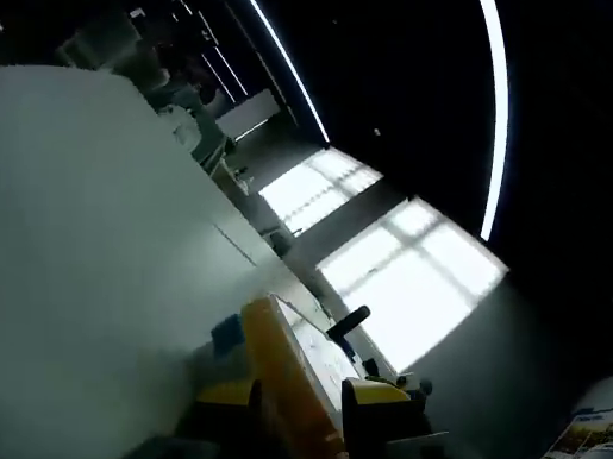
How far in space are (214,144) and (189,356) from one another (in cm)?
129.5

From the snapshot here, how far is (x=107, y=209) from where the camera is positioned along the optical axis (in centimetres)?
19.5

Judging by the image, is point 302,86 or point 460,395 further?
point 302,86

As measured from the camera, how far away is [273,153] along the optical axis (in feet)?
17.98

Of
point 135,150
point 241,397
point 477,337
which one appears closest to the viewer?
point 241,397

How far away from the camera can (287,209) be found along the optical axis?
167.49 inches

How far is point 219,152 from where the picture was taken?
1317mm

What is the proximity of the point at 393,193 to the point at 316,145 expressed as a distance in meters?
2.37

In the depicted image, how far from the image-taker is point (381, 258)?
9.736 feet

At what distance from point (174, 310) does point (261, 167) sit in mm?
5375

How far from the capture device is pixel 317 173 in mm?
4636

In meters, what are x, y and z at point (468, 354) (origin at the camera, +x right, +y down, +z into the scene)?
(1.565, 1.138, 1.821)

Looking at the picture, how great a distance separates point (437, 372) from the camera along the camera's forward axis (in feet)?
6.09

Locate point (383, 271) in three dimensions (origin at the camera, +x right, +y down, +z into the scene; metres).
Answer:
(0.909, 0.481, 2.834)

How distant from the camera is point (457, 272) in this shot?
95.26 inches

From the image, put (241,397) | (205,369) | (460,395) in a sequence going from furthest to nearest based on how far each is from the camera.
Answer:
(460,395), (205,369), (241,397)

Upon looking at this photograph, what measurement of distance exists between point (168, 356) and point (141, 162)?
13.91 inches

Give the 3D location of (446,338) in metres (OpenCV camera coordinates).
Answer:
(1.398, 1.027, 2.035)

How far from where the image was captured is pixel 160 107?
3.009 feet

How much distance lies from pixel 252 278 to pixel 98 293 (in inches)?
18.41

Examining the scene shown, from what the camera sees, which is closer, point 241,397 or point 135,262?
point 241,397

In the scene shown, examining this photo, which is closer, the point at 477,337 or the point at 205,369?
the point at 205,369

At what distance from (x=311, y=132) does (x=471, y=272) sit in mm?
4377
